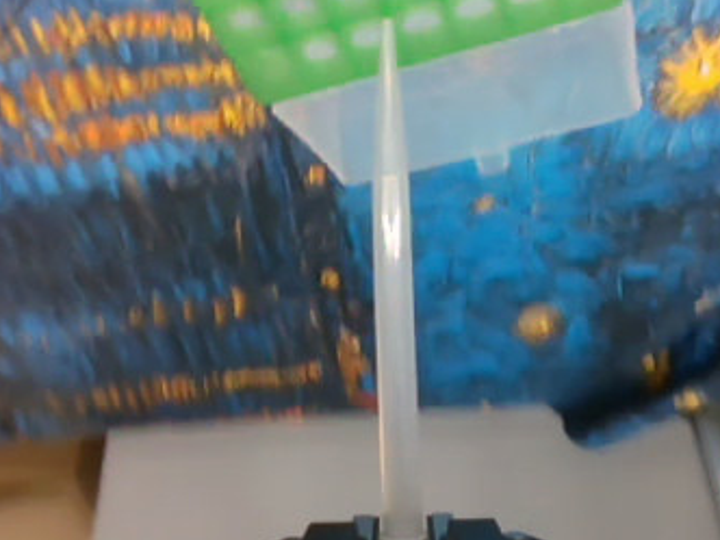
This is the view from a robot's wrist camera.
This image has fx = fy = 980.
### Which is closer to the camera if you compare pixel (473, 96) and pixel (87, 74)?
pixel (473, 96)

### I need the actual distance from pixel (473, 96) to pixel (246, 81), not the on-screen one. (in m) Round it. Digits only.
0.09

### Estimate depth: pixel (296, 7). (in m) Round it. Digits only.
0.29

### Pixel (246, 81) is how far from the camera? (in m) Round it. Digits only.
0.31

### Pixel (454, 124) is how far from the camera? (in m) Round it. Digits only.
0.40

